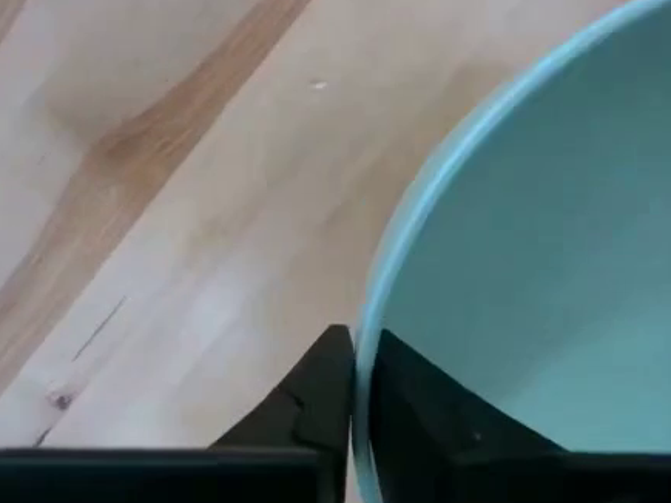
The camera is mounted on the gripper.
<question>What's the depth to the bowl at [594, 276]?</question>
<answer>0.128 meters</answer>
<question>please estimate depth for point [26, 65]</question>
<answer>0.138 meters</answer>
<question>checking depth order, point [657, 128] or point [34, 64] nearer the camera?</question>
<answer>Point [657, 128]</answer>
